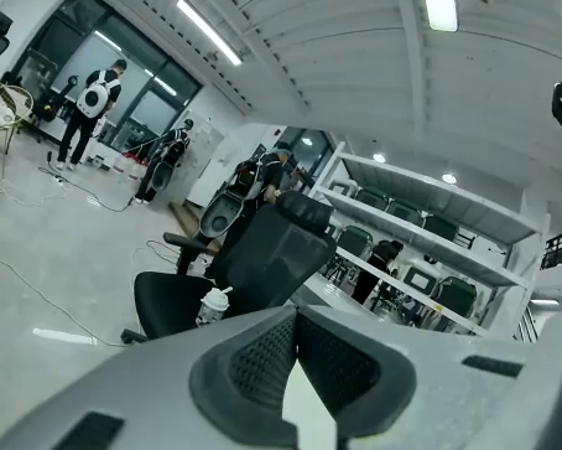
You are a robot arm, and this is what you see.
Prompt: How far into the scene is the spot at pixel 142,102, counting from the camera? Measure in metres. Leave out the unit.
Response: 2.8

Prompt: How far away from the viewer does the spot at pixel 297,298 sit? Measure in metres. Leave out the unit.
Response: 2.1

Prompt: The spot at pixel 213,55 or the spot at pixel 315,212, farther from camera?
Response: spot at pixel 213,55

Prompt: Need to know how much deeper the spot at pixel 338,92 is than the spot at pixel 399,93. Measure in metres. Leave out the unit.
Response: 0.6

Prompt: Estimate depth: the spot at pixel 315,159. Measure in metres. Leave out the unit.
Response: 6.7

